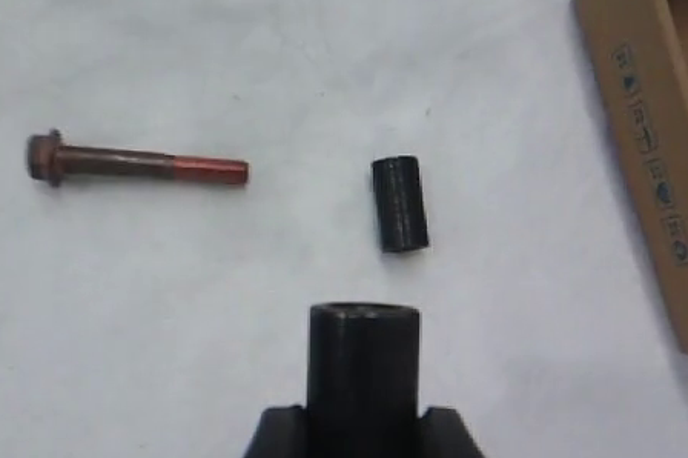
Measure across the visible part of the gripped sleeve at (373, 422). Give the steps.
True size ≈ 1.7 cm
Edge pixels: (305, 421), (416, 424)
Apparent size = √((416 - 305)² + (424 - 421)²) = 111 px
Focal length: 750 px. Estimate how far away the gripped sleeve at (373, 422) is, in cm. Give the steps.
Depth = focal length · true size / apparent size = 750 · 1.7 / 111 = 11.5 cm
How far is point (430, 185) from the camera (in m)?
0.281
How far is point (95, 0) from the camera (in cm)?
27.1
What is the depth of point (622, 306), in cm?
28.6
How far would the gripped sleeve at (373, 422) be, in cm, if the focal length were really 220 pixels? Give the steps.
Depth = focal length · true size / apparent size = 220 · 1.7 / 111 = 3.4 cm
